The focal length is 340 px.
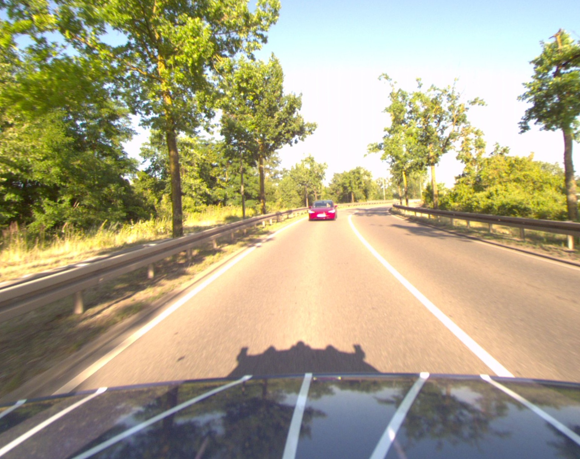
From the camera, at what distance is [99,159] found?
1831cm

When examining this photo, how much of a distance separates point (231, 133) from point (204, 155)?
21.3 metres

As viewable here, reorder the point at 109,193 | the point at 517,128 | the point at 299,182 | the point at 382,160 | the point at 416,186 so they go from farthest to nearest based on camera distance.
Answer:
the point at 299,182, the point at 416,186, the point at 382,160, the point at 109,193, the point at 517,128

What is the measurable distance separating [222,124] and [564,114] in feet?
53.9

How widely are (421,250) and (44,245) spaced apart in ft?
47.2

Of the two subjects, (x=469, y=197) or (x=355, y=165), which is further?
(x=355, y=165)

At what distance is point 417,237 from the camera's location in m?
13.5

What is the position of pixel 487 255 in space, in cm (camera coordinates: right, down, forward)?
(547, 70, 923)

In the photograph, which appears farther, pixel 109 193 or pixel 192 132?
pixel 109 193

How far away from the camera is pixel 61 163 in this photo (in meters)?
16.9

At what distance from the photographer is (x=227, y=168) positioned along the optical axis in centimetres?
5130

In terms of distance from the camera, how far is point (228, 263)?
895cm

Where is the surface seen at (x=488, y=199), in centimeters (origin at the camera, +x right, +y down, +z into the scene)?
(1319, -195, 2184)

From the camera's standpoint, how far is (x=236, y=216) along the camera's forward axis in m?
31.0

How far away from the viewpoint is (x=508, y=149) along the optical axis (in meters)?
33.1

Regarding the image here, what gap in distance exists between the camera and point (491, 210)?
19900 millimetres

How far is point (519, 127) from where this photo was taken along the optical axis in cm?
937

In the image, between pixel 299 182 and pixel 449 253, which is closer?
pixel 449 253

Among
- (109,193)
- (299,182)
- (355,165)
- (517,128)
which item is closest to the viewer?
(517,128)

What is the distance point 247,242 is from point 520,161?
2019 centimetres

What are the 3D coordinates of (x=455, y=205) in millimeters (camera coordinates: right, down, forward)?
(13228, -1948, 26461)

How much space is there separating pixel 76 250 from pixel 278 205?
43765 millimetres

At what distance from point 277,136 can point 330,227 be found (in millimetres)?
6347
